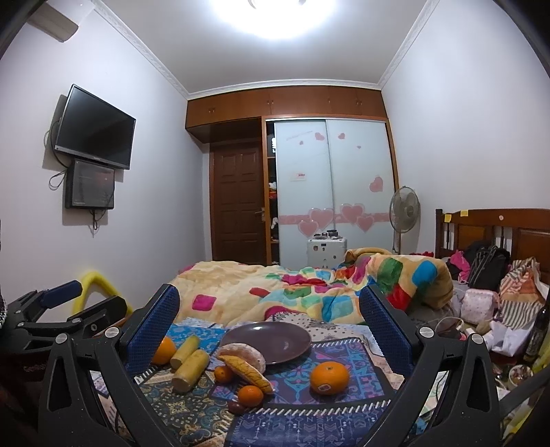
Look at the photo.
Looking at this photo, is the spot at pixel (159, 80) or the dark date at pixel (237, 407) farther from where the picture was taken?
A. the dark date at pixel (237, 407)
B. the spot at pixel (159, 80)
B
dist the bread roll at pixel (242, 354) to the long yellow pastry at pixel (248, 372)?
A. 0.4 ft
B. 0.9 ft
C. 1.9 ft
D. 0.2 ft
D
Is the spot at pixel (249, 84) less than 5.8 ft from the camera?
A. Yes
B. No
B
